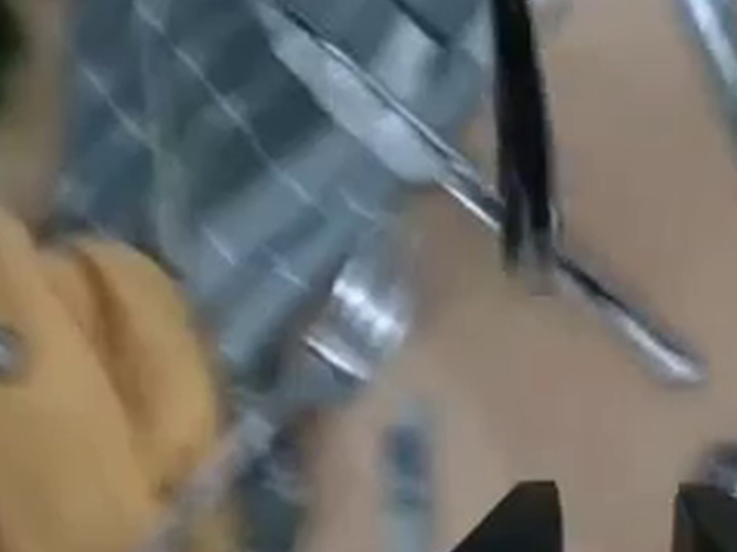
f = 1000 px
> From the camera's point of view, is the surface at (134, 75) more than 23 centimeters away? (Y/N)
Y
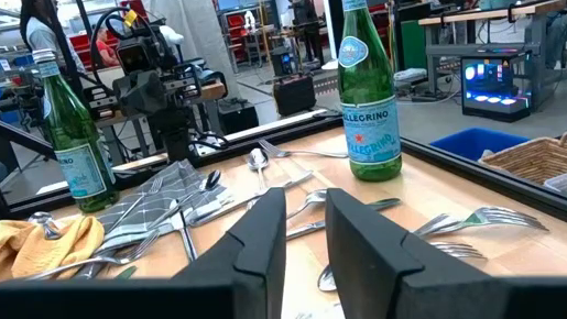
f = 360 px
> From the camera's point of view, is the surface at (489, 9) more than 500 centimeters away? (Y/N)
N
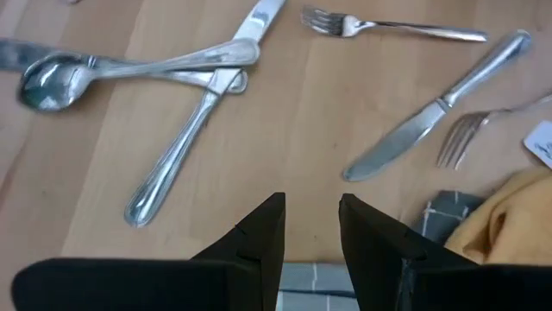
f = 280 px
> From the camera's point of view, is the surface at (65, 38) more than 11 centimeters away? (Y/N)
Y
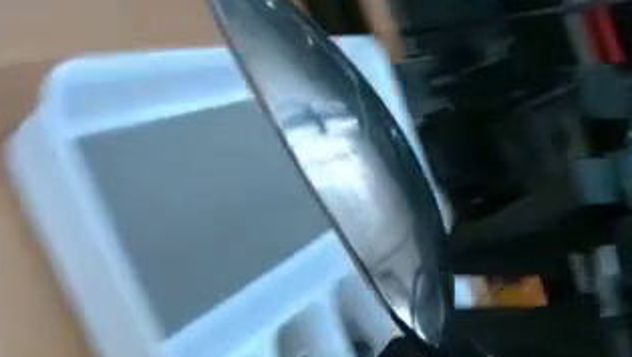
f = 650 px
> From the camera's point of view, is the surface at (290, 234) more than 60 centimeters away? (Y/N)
N
